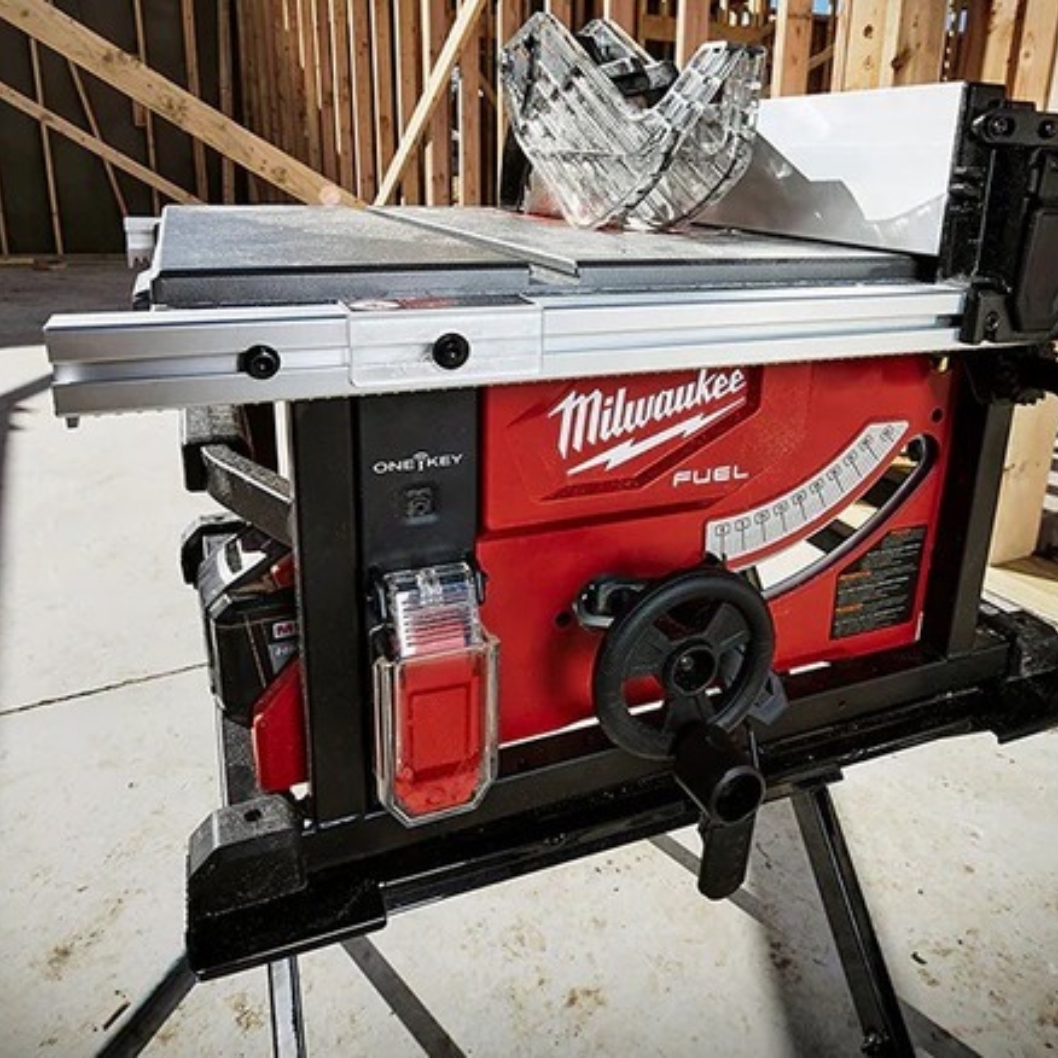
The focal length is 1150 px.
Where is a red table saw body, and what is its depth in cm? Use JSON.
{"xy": [670, 496], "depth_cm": 77.1}
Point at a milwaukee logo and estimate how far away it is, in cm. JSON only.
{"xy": [641, 416], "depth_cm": 73.9}
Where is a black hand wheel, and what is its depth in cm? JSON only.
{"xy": [684, 658], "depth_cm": 74.6}
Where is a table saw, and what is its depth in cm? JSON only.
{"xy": [617, 501], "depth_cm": 75.1}
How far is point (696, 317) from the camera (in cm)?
67.2
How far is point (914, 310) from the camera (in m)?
0.744
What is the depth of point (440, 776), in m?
0.685
